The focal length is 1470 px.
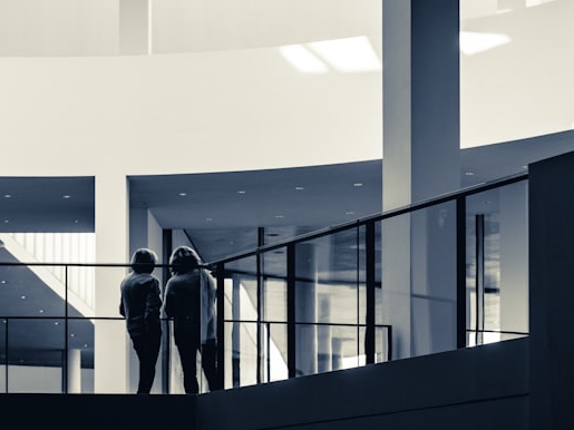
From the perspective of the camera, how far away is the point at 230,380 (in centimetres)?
2270

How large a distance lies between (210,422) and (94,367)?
8455mm

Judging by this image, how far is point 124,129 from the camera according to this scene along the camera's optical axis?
26.2 metres

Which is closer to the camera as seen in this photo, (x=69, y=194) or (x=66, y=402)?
(x=66, y=402)

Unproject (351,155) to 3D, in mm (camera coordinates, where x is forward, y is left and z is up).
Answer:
(25453, -1109, 1027)

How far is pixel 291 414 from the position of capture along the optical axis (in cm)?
1335

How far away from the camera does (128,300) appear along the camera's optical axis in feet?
50.3

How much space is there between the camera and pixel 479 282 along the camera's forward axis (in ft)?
98.9

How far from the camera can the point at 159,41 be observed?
31.6 meters

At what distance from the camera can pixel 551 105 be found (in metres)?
23.5

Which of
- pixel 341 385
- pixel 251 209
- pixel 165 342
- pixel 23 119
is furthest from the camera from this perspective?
pixel 251 209

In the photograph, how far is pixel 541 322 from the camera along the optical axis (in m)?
10.1

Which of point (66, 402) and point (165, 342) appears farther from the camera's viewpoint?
point (165, 342)

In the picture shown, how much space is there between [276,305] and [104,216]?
794 cm

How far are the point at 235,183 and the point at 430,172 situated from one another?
942cm

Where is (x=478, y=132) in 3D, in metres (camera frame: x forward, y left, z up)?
(24.18, -3.11, 1.35)

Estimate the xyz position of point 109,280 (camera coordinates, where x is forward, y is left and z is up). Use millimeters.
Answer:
(24715, 2997, -1105)

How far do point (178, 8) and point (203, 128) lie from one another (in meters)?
6.34

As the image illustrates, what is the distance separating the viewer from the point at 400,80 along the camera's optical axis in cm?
1873

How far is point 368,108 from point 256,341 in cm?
859

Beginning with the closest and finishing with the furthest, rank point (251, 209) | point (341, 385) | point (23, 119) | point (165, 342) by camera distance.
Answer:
point (341, 385) < point (165, 342) < point (23, 119) < point (251, 209)

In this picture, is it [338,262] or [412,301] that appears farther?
[338,262]

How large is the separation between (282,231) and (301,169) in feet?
25.8
